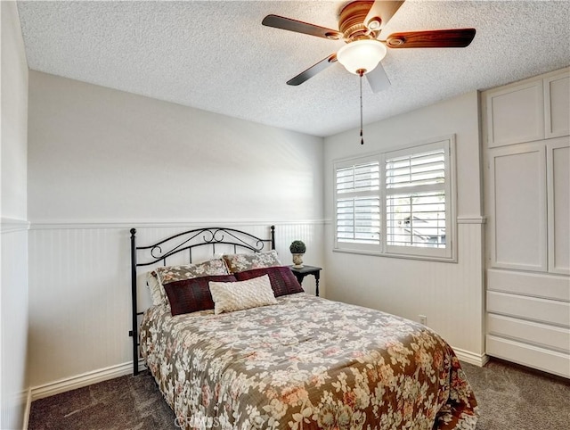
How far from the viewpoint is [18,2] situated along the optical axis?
1.70 metres

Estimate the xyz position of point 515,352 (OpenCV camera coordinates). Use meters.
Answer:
(2.04, 1.22, 2.75)

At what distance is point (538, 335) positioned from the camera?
8.63 ft

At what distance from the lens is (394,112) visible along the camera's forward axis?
347cm

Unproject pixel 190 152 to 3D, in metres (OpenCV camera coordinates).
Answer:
(-0.98, -0.65, 3.21)

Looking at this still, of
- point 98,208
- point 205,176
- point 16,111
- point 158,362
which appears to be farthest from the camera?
point 205,176

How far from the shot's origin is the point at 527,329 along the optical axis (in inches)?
106

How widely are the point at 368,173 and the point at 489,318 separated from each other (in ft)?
6.47

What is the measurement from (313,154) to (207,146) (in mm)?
1615

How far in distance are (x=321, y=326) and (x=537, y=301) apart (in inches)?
77.6

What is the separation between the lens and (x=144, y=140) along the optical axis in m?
2.93

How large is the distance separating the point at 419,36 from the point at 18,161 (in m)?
2.43

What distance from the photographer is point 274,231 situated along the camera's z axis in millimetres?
3850

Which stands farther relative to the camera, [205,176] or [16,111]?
[205,176]

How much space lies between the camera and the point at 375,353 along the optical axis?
1678mm

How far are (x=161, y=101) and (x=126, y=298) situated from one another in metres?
1.89

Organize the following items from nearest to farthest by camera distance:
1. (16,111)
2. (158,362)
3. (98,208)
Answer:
(16,111)
(158,362)
(98,208)

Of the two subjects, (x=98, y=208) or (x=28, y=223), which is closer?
(x=28, y=223)

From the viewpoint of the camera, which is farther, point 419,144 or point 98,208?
point 419,144

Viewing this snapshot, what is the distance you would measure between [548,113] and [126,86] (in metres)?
3.59

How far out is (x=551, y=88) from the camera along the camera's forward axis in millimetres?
2566

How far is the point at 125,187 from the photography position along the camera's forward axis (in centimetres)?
282

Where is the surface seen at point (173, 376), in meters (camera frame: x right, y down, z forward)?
(-0.73, 1.05, 2.03)
